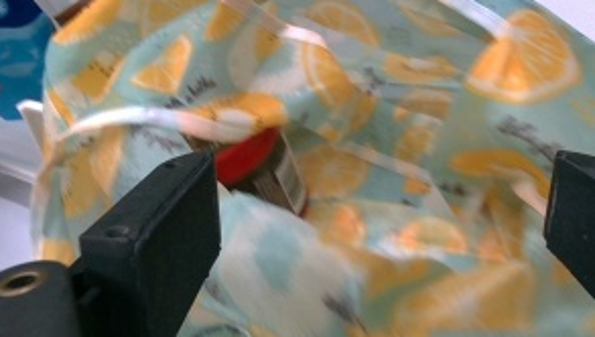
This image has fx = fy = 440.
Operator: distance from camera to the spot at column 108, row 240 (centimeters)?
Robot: Approx. 6.6 cm
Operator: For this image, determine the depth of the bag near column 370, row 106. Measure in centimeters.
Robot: Approx. 25.6 cm
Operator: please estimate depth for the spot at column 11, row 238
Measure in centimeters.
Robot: Approx. 31.7 cm
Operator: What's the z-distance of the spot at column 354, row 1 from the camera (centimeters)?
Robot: Approx. 21.1 cm
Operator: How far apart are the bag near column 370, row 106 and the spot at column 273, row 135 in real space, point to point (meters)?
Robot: Approx. 0.079 m
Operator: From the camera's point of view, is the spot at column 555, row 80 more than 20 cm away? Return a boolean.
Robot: False
